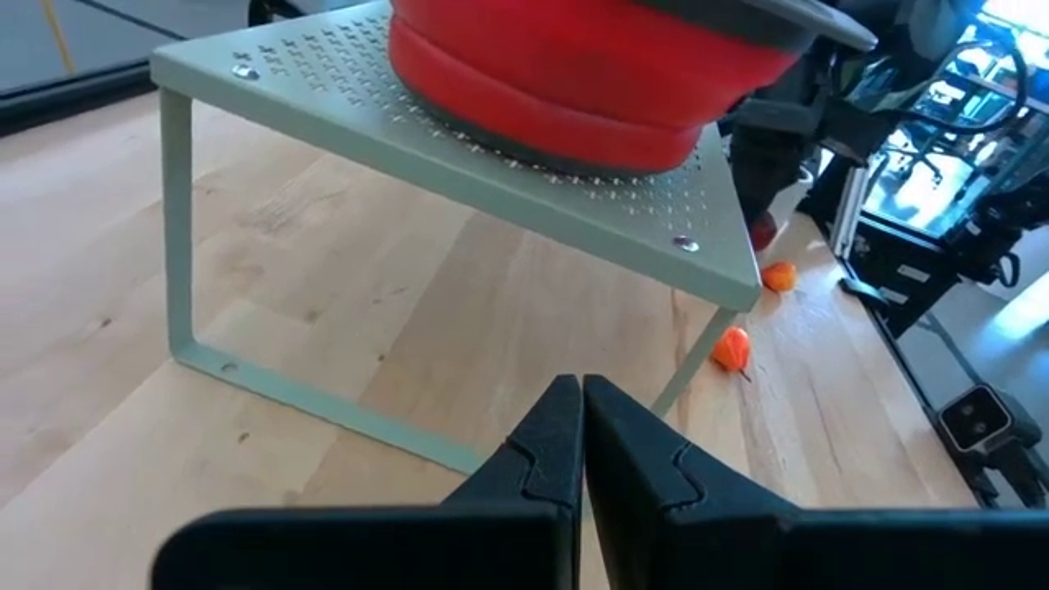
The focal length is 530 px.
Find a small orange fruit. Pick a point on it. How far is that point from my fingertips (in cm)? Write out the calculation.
Where the fingertips would meet: pixel (577, 393), depth ≈ 11.0 cm
Small orange fruit: pixel (730, 354), depth ≈ 39.5 cm
Ahead = object depth - fingertip depth = 39.5 - 11.0 = 28.5 cm
Right of the fingertips ≈ 14.0 cm
Down from the fingertips ≈ 2.1 cm
Total distance = sqrt(ahead^2 + right^2 + down^2) = sqrt(28.5^2 + 14.0^2 + 2.1^2) = 31.8 cm
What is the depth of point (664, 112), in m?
0.177
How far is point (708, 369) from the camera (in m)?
0.399
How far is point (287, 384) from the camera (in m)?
0.275
